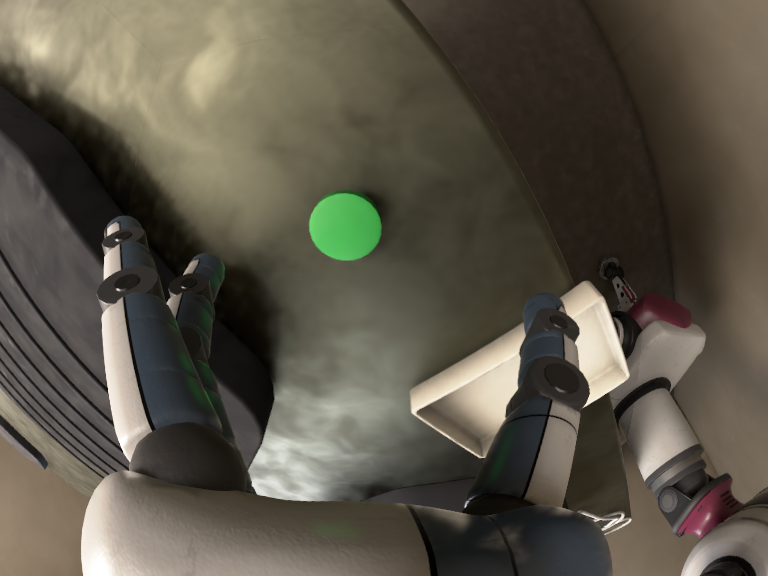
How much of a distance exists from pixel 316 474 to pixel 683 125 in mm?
1161

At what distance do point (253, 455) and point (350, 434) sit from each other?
106 millimetres

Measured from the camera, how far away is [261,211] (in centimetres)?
19.8

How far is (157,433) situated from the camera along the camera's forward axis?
0.04 metres

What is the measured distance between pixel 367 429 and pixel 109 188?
0.33m

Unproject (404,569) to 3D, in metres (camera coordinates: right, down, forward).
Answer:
(0.002, 0.026, 0.023)

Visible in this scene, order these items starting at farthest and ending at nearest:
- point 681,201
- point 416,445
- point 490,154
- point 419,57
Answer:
point 681,201, point 416,445, point 490,154, point 419,57

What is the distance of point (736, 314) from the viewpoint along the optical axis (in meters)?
0.67

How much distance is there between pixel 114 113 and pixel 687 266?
1.58 metres

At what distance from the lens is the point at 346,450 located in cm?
34.8

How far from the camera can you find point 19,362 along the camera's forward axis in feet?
0.77

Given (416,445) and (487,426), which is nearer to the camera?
(487,426)

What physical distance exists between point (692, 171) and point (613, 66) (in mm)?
398

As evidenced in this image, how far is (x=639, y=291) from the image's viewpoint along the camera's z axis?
1.12m

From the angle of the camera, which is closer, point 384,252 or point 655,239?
point 384,252

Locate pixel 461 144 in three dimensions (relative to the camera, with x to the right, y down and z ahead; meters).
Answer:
(0.045, -0.083, 0.175)

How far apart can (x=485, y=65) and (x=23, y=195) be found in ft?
3.18

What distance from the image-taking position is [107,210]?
17.7cm

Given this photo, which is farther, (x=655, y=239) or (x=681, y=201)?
(x=655, y=239)

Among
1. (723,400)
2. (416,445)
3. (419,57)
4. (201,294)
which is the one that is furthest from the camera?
(723,400)

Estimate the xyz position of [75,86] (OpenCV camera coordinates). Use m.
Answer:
(-0.229, -0.150, 0.134)

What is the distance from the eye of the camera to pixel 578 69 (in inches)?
27.70

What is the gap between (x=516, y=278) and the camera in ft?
0.73
